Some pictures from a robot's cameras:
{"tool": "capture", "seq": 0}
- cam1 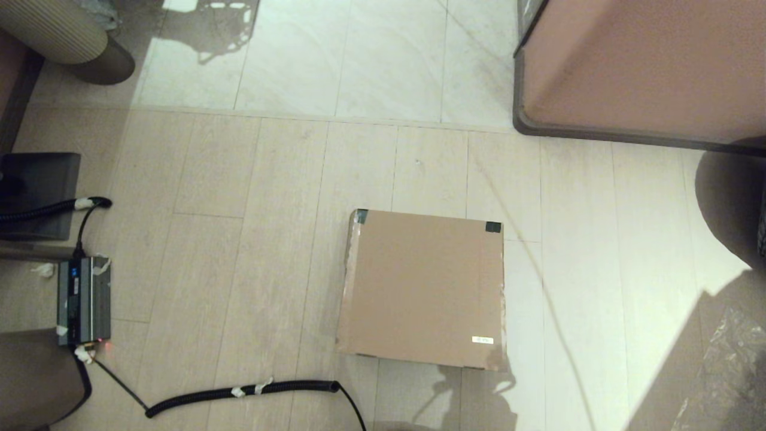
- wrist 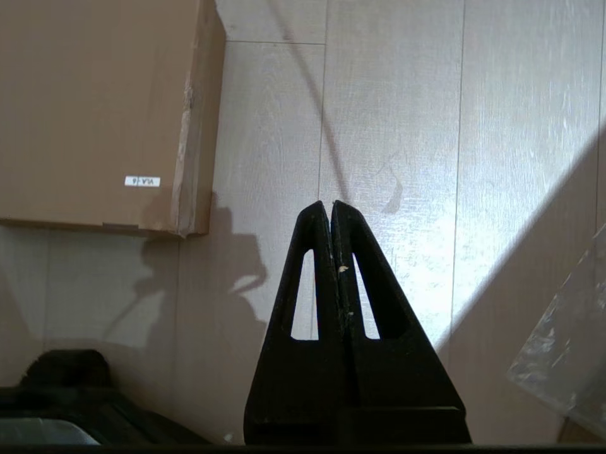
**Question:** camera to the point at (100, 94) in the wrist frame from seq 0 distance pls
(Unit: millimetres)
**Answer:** 457 mm.

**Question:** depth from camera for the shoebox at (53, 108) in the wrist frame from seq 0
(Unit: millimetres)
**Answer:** 455 mm.

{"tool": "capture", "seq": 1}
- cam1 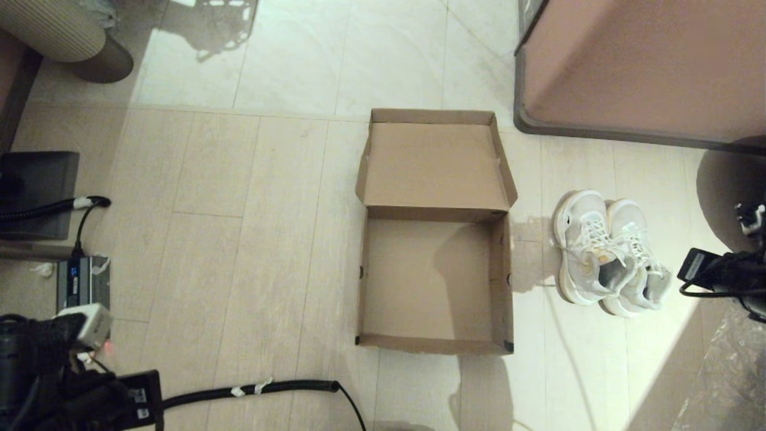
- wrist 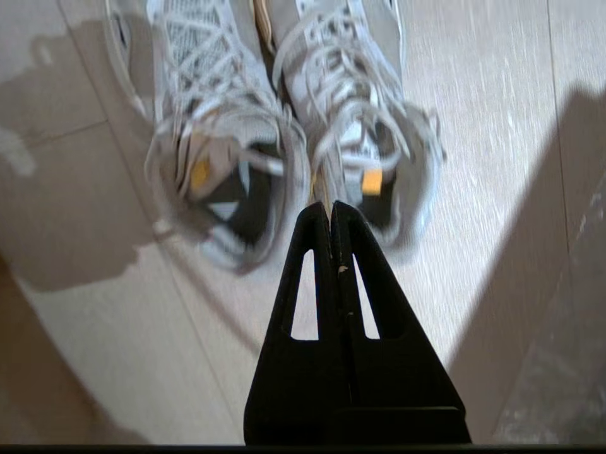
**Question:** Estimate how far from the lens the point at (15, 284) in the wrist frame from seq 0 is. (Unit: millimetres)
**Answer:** 612 mm.

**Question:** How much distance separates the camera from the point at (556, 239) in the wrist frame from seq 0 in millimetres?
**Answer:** 593 mm.

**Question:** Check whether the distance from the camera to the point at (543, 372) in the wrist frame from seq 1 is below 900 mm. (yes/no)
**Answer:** Yes.

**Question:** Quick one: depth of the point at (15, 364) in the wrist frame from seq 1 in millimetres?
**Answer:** 335 mm.

